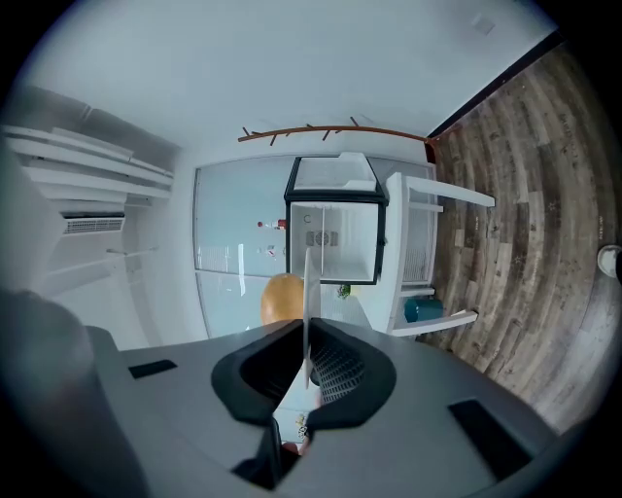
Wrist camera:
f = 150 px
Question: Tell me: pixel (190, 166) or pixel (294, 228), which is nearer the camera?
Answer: pixel (294, 228)

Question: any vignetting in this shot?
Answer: Yes, the corners are black.

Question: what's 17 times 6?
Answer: 102

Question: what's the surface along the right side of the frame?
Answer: It's a brownish-grey wood-look floor.

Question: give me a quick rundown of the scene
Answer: It's a wide-angle indoor view, turned on its side, with a dark gripper in the foreground holding something thin and white. Beyond it are a rounded tan object, a black-edged open case with a pale interior, and white furniture. Pale walls and a wood-look floor fill the rest.

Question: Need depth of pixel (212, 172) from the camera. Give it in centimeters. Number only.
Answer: 118.2

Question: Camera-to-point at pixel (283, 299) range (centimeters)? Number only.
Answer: 13.4

